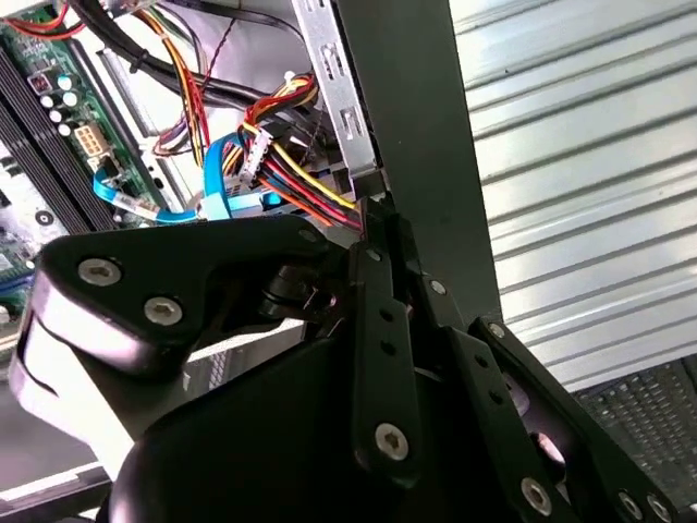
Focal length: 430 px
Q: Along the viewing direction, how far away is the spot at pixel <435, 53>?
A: The estimated depth of the spot at pixel <435, 53> from the camera is 14.7cm.
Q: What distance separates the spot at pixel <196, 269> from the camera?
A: From the lens, the spot at pixel <196, 269> is about 8.3cm away.
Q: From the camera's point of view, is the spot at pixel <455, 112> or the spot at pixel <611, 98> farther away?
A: For the spot at pixel <611, 98> versus the spot at pixel <455, 112>, the deeper object is the spot at pixel <611, 98>.
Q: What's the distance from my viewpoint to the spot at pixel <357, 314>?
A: In this image, the depth of the spot at pixel <357, 314> is roughly 9.1cm.
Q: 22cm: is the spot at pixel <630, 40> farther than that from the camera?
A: Yes.
